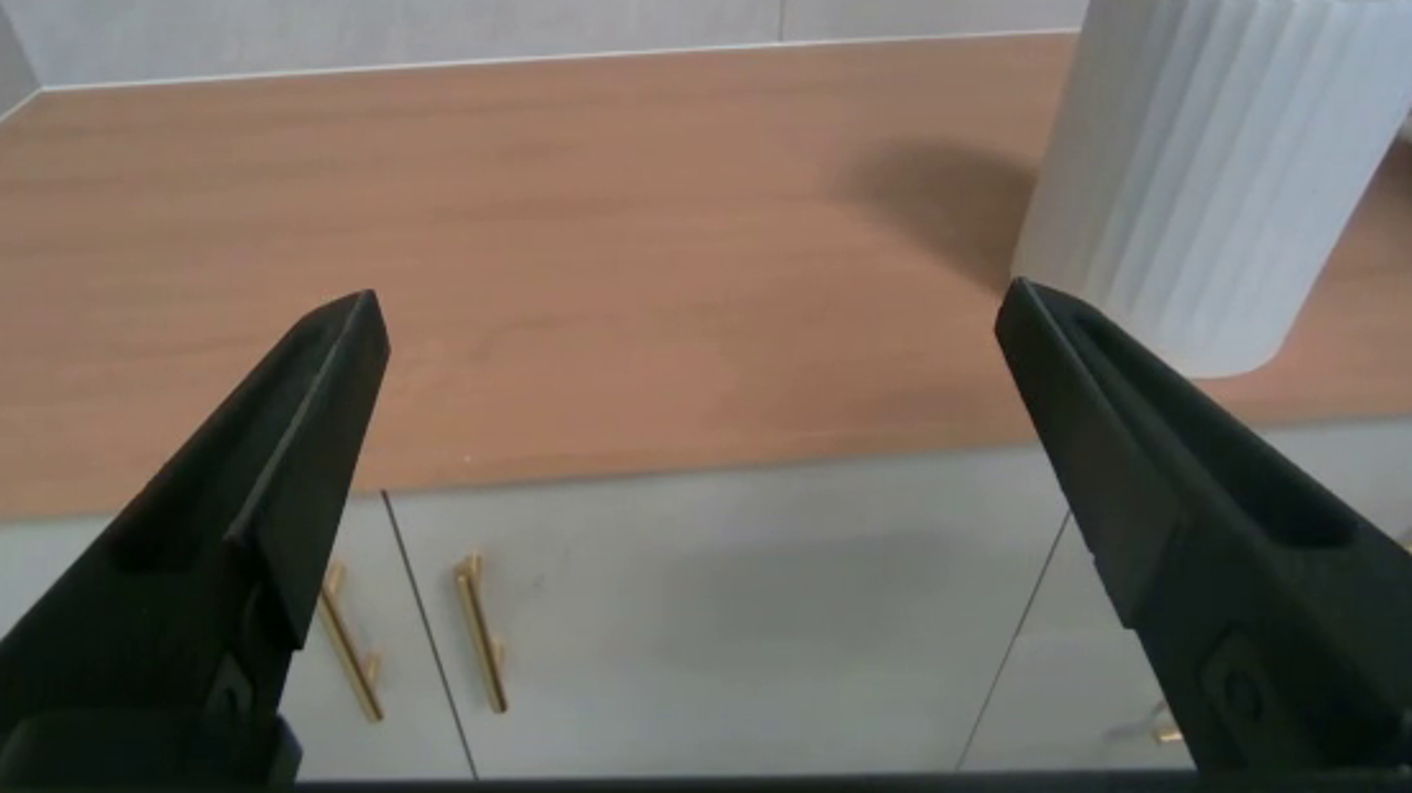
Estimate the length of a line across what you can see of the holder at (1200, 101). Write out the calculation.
Physical size ≈ 15.1 cm
Edge pixels: (1081, 36), (1363, 191)
Apparent size = √((1363 − 1081)² + (191 − 36)²) = 322 px
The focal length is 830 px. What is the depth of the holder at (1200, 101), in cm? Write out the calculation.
Distance from the camera = focal length × physical size ÷ apparent size = 830 × 15.1 ÷ 322 = 38.9 cm
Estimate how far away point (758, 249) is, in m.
0.566
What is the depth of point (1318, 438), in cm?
48.8
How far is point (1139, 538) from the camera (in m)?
0.094
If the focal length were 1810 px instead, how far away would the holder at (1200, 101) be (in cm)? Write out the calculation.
Distance from the camera = focal length × physical size ÷ apparent size = 1810 × 15.1 ÷ 322 = 84.9 cm
